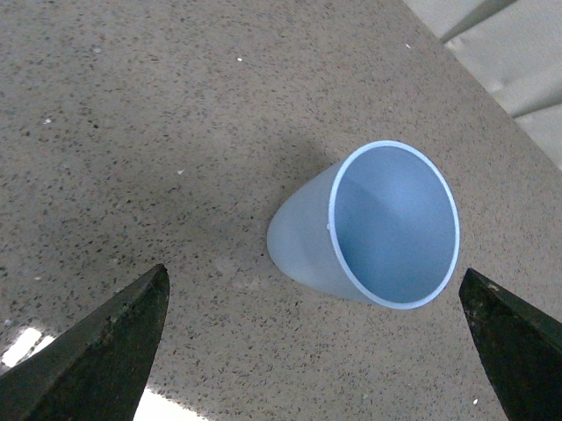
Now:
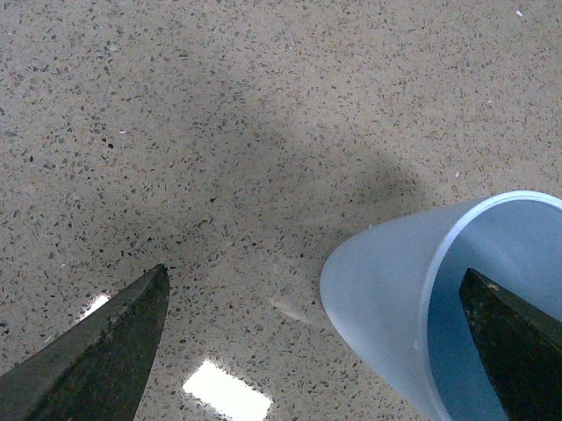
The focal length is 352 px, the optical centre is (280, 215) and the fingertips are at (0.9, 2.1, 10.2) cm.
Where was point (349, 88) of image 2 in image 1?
[284, 91]
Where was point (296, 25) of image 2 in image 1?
[243, 43]
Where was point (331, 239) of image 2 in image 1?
[274, 205]
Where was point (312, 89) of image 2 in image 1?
[256, 91]
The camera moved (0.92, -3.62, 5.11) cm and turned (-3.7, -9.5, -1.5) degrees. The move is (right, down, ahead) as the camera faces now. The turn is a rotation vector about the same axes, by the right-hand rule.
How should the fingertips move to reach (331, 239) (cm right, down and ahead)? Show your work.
Same point in image 1: (274, 205)
Lens distortion: small
Without the rotation = (274, 205) rotated by (3.7, 9.5, 1.5) degrees = (333, 183)
Shift in y = 183 - 239 = -56 px
Pixels from centre = 183 - 215 = -32 px
Depth = (focal length * move down - pixels from centre * move ahead) / shift = (352 * (-3.62) - (-32) * 5.11) / (-56) = (-1274.24 - (-163.52)) / (-56) = -1110.72 / (-56) = 19.8 cm
Right of the camera = (x - centre x) * depth / focal length = (331 - 280) * 19.8 / 352 = 2.9 cm
Down from the camera = (y - centre y) * depth / focal length = (239 - 215) * 19.8 / 352 = 1.4 cm
Offset = (right, down, depth) - fingertips = (2.9, 1.4, 19.8) - (0.9, 2.1, 10.2) = (2.0, -0.7, 9.6) cm
Between the fingers? no
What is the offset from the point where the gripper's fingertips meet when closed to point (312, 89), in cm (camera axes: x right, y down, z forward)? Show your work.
Same point in image 1: (256, 91)
Lens distortion: small
Without the rotation = (256, 91) rotated by (3.7, 9.5, 1.5) degrees = (318, 64)
Shift in y = 64 - 89 = -25 px
Pixels from centre = 64 - 215 = -151 px
Depth = (focal length * move down - pixels from centre * move ahead) / shift = (352 * (-3.62) - (-151) * 5.11) / (-25) = (-1274.24 - (-771.61)) / (-25) = -502.63 / (-25) = 20.1 cm
Right of the camera = (x - centre x) * depth / focal length = (312 - 280) * 20.1 / 352 = 1.8 cm
Down from the camera = (y - centre y) * depth / focal length = (89 - 215) * 20.1 / 352 = -7.2 cm
Offset = (right, down, depth) - fingertips = (1.8, -7.2, 20.1) - (0.9, 2.1, 10.2) = (0.9, -9.3, 9.9) cm
Between the fingers? no
